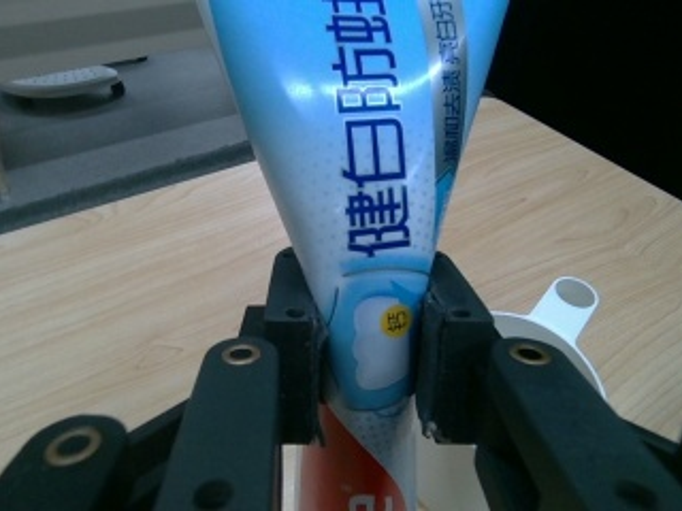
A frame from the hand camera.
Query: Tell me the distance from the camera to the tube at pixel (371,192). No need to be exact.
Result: approximately 0.08 metres
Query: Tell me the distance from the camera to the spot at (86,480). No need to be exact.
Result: approximately 0.05 metres
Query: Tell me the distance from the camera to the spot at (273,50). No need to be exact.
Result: approximately 0.08 metres
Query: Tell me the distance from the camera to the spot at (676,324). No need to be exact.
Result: approximately 0.36 metres
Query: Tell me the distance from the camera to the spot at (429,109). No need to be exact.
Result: approximately 0.08 metres
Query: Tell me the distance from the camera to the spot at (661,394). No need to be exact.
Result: approximately 0.31 metres
